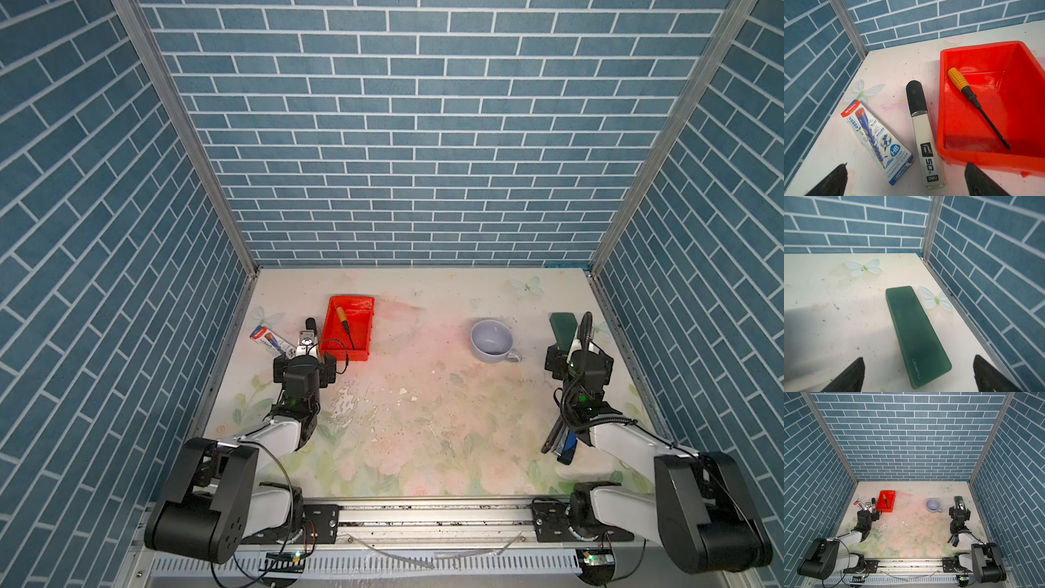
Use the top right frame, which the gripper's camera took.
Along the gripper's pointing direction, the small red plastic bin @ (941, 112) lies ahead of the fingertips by 73 millimeters.
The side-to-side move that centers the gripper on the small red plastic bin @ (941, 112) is 49 millimeters right.
